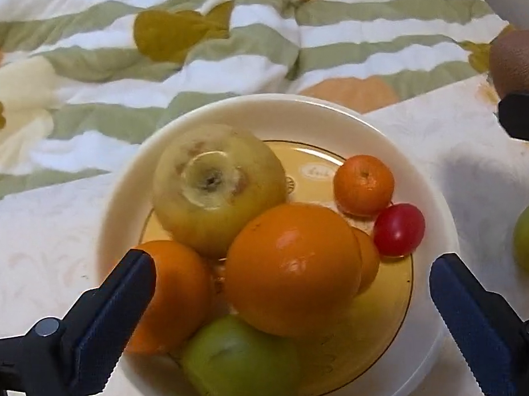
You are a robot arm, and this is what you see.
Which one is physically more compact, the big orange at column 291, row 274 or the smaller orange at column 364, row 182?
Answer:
the smaller orange
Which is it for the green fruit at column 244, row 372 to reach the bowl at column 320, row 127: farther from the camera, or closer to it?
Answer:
farther
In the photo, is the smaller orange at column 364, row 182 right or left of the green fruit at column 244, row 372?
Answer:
right
